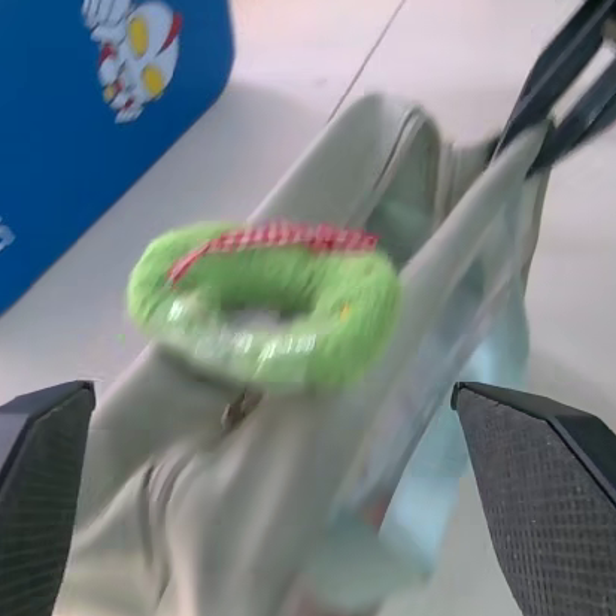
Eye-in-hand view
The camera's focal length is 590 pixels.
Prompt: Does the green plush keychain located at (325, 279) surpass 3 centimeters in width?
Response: Yes

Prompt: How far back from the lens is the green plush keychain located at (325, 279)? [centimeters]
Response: 15.6

